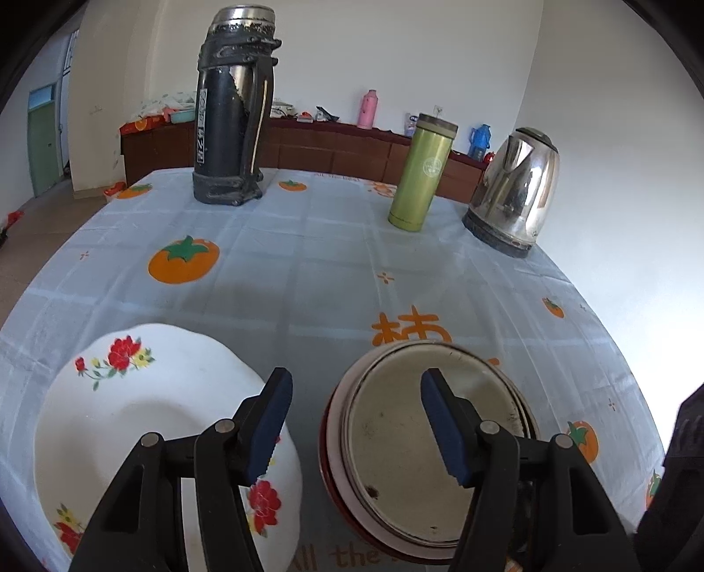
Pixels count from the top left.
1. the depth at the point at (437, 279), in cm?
32 centimetres
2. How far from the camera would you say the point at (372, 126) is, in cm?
191 centimetres
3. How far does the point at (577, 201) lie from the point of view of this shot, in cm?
131 centimetres
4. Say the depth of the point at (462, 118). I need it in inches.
75 inches
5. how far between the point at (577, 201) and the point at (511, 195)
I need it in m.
1.63 metres
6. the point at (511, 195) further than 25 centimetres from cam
Yes
